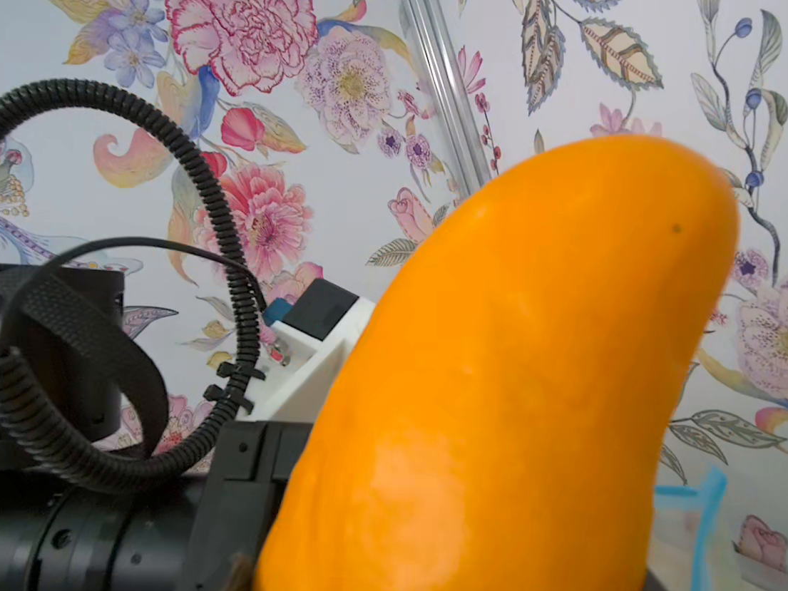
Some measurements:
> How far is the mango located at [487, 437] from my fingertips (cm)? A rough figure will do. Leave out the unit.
4
